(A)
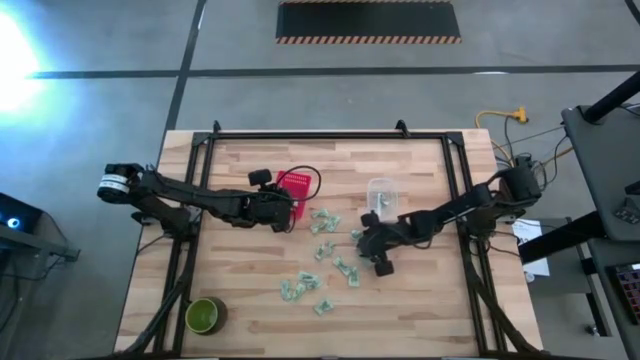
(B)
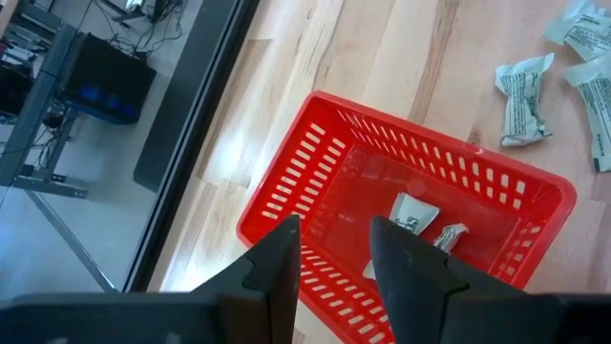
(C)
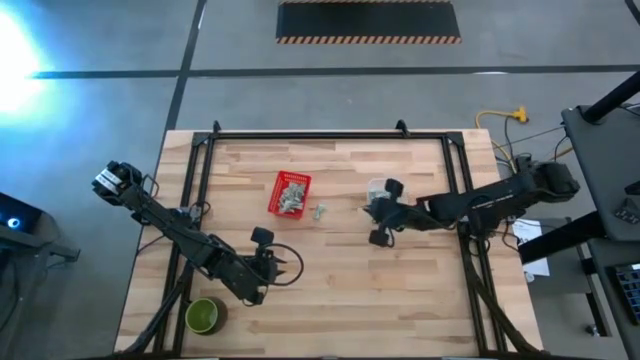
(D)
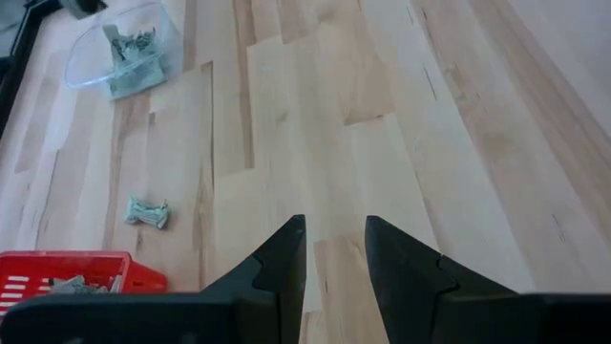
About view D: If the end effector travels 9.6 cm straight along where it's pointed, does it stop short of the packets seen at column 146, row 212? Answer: Yes.
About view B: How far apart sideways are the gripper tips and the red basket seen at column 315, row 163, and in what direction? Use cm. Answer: Left: 0.5 cm.
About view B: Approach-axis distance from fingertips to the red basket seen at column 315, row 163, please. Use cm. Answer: 12.1 cm.
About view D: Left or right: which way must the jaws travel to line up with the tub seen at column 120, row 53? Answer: Left.
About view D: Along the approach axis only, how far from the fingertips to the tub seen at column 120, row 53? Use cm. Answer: 31.2 cm.
